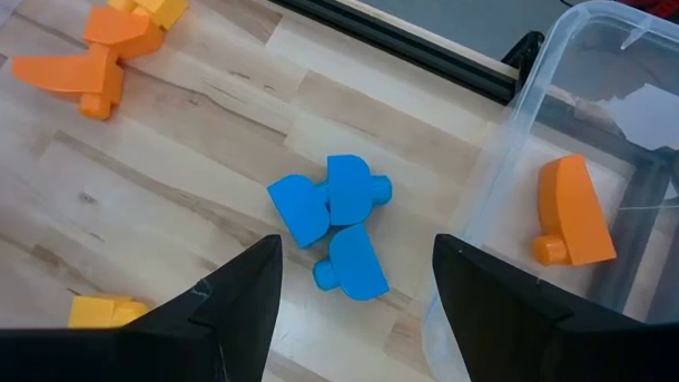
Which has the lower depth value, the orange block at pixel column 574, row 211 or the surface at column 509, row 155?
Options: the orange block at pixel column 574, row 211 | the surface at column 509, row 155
the surface at column 509, row 155
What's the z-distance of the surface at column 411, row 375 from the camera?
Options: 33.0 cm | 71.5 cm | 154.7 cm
33.0 cm
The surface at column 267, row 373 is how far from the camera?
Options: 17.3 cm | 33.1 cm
33.1 cm
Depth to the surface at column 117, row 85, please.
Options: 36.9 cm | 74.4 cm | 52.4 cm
36.9 cm
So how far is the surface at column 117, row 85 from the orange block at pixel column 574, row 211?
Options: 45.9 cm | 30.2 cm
45.9 cm
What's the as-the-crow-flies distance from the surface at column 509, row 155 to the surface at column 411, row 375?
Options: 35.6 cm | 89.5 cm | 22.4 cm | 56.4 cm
22.4 cm
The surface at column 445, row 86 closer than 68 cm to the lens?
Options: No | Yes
Yes
